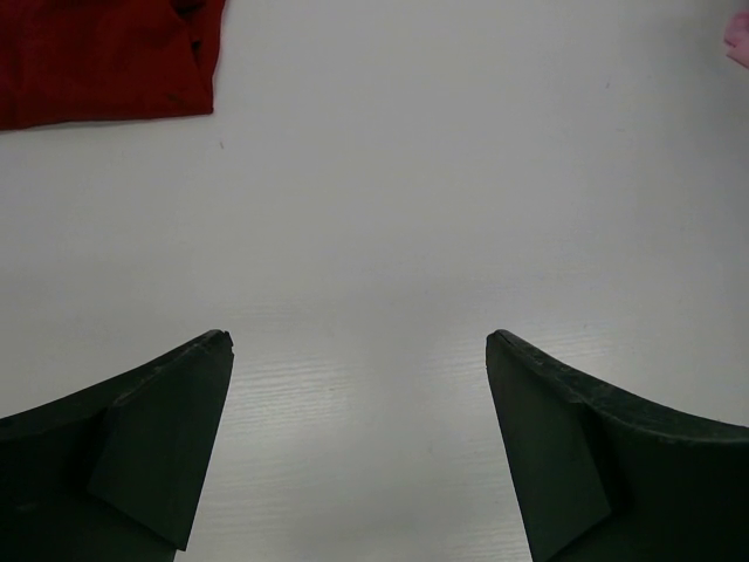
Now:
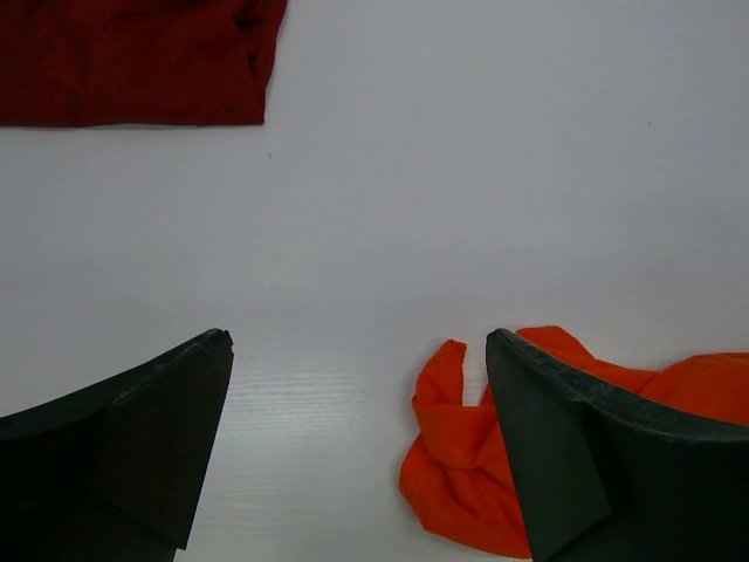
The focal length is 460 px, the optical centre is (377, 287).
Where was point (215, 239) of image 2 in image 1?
[171, 236]
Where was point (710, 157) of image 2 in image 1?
[668, 117]
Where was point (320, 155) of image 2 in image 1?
[273, 141]
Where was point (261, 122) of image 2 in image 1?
[210, 112]
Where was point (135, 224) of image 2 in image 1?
[86, 226]
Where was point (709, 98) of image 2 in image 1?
[664, 58]
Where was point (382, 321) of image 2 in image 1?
[347, 306]
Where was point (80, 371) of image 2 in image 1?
[40, 382]
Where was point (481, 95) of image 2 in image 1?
[435, 69]
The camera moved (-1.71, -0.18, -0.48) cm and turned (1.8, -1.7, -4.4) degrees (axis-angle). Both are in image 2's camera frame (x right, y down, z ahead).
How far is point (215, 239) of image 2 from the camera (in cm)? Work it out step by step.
Match in image 1: (171, 236)
Lens distortion: small
Without the rotation = (171, 236) rotated by (-1.8, 1.7, 4.4) degrees = (192, 236)
Disparity in x = 192 - 215 = -23 px
Pixels from centre = 192 - 377 = -185 px
Depth = (focal length * move right - pixels from centre * move ahead) / disparity = (460 * (-1.71) - (-185) * (-0.48)) / (-23) = (-786.6 - 88.8) / (-23) = -875.4 / (-23) = 38.1 cm
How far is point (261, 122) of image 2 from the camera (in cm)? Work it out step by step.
Match in image 1: (210, 112)
Lens distortion: small
Without the rotation = (210, 112) rotated by (-1.8, 1.7, 4.4) degrees = (240, 118)
Disparity in x = 240 - 261 = -21 px
Pixels from centre = 240 - 377 = -137 px
Depth = (focal length * move right - pixels from centre * move ahead) / disparity = (460 * (-1.71) - (-137) * (-0.48)) / (-21) = (-786.6 - 65.76) / (-21) = -852.36 / (-21) = 40.6 cm
